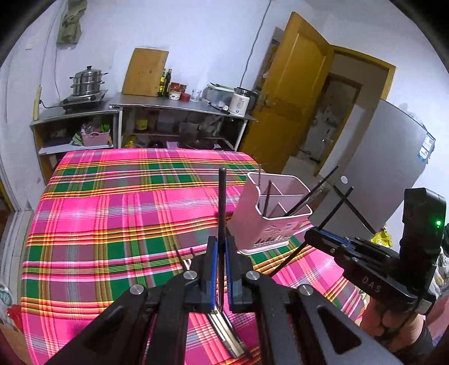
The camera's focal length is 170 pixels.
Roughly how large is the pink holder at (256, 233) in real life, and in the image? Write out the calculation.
Actual span ≈ 18.9 cm
Edges: (254, 253), (287, 175)
Apparent span = √((287 − 254)² + (253 − 175)²) = 85 px
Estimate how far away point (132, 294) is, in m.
0.06
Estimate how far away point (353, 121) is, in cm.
207.3
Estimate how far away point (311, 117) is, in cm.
288.6
